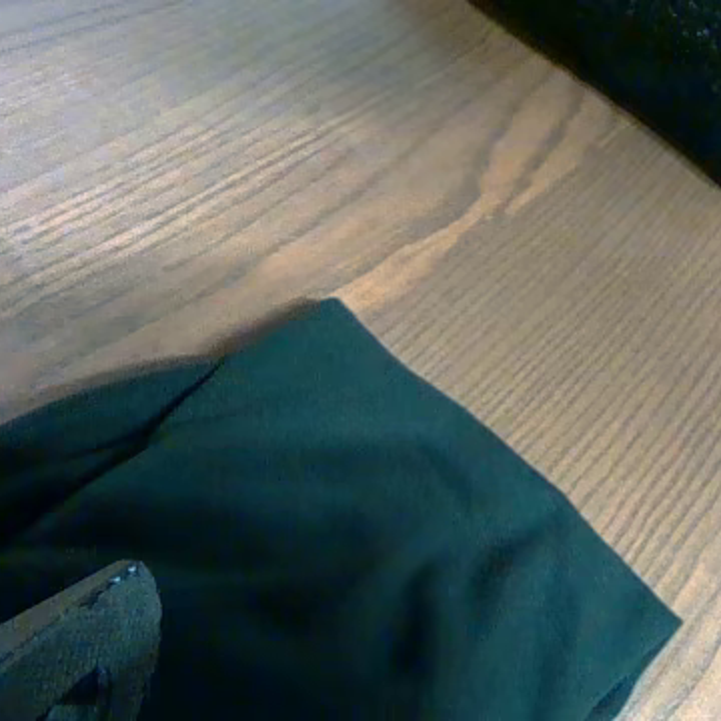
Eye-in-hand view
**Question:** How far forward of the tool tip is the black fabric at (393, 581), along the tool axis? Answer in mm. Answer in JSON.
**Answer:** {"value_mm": 77}

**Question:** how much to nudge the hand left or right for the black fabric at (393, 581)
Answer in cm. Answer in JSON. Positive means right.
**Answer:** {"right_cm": -1.8}

